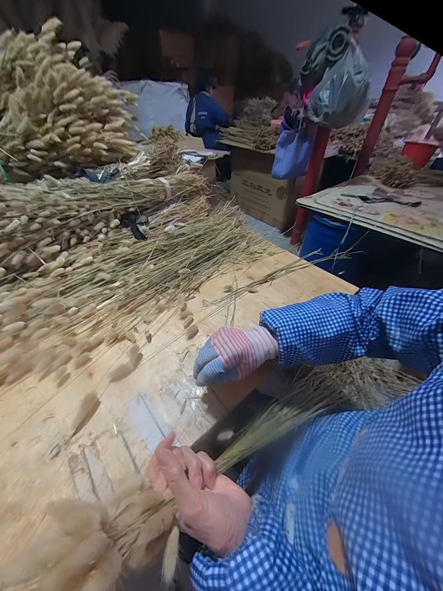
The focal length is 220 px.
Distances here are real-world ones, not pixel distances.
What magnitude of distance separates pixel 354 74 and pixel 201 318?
127.0cm

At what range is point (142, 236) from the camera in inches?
26.21

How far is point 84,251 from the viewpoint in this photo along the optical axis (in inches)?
22.84

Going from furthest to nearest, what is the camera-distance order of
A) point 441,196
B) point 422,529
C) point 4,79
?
point 441,196 → point 4,79 → point 422,529

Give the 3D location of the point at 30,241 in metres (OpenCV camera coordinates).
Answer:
(-0.462, -0.130, 0.525)

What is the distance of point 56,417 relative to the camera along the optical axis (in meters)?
0.35

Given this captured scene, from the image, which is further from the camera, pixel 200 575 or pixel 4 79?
pixel 4 79

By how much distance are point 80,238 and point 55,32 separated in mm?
671

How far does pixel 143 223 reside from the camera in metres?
0.67

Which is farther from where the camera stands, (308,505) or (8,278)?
(8,278)

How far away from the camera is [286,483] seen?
34.2cm

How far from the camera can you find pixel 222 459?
0.901ft

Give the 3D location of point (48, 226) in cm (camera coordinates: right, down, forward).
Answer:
(-42.3, -16.9, 53.2)

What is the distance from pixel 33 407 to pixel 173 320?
0.28 m

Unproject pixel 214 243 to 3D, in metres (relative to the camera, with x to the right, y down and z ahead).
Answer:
(-0.020, -0.157, 0.661)

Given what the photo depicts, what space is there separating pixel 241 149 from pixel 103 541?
2267 millimetres

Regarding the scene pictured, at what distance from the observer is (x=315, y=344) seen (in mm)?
354

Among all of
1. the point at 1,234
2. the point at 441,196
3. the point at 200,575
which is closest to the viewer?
the point at 200,575

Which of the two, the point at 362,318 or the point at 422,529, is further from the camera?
the point at 362,318

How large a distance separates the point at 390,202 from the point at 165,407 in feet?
4.64

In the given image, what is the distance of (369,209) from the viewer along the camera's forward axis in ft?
3.43

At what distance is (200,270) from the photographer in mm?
612

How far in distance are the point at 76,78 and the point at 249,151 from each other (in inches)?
57.35
